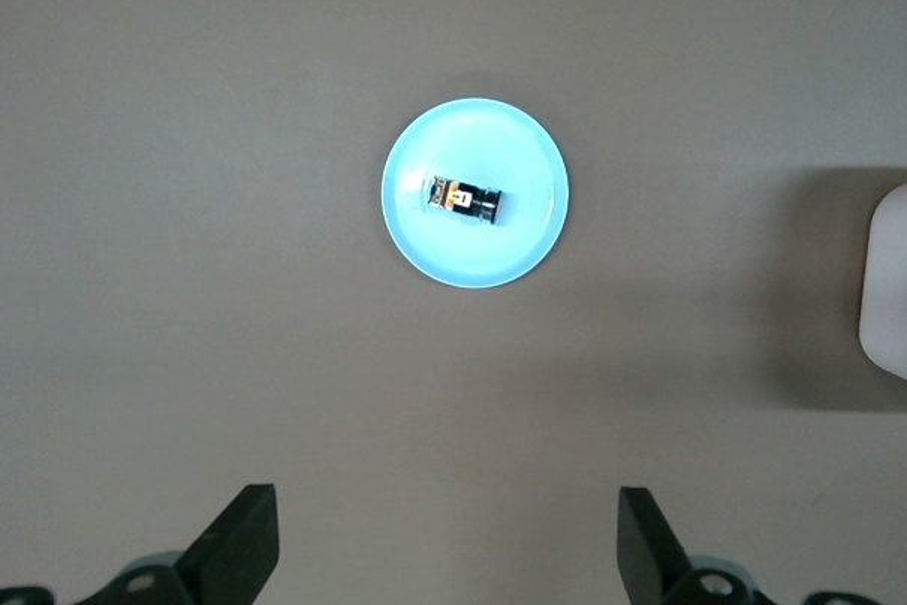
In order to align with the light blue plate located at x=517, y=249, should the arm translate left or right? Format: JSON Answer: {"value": "right"}
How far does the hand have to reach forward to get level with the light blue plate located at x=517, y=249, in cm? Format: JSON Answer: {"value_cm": 43.7}
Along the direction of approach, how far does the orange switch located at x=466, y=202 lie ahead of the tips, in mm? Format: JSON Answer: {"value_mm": 405}
